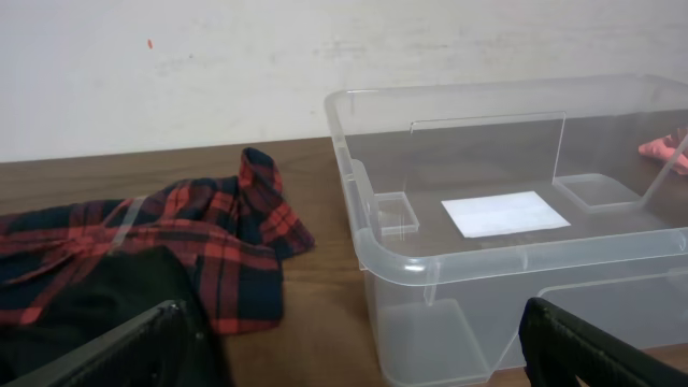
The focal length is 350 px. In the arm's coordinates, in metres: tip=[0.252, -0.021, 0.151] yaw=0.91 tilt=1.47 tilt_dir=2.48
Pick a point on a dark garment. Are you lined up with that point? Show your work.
Dark garment: at (97, 304)
Going straight down, the gripper lands: below the picture
Gap right in the picture ~ -0.174 m
Gap up in the picture ~ 0.100 m
Picture right, in the arm's axes = (cos(yaw), sin(yaw)) = (cos(0.91), sin(0.91)) = (0.614, 0.790)
Picture up, in the arm's axes = (-sin(yaw), cos(yaw)) = (-0.790, 0.614)
Move = gap right * picture right + gap up * picture up = -0.174 * (0.614, 0.790) + 0.100 * (-0.790, 0.614) = (-0.186, -0.076) m
Goal = tip + move = (0.252, -0.021) + (-0.186, -0.076) = (0.066, -0.097) m
Length of the move = sqrt((-0.186)**2 + (-0.076)**2) = 0.201 m
Lined up (within 0.02 m)? 0.201 >= 0.02, so no
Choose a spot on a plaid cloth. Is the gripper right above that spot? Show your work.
Plaid cloth: at (226, 221)
Going straight down, the gripper lands: below the picture
Gap right in the picture ~ -0.118 m
Gap up in the picture ~ 0.211 m
Picture right, in the arm's axes = (cos(yaw), sin(yaw)) = (cos(0.91), sin(0.91)) = (0.614, 0.790)
Picture up, in the arm's axes = (-sin(yaw), cos(yaw)) = (-0.790, 0.614)
Move = gap right * picture right + gap up * picture up = -0.118 * (0.614, 0.790) + 0.211 * (-0.790, 0.614) = (-0.239, 0.036) m
Goal = tip + move = (0.252, -0.021) + (-0.239, 0.036) = (0.013, 0.015) m
Length of the move = sqrt((-0.239)**2 + 0.036**2) = 0.242 m
Lined up (within 0.02 m)? 0.242 >= 0.02, so no
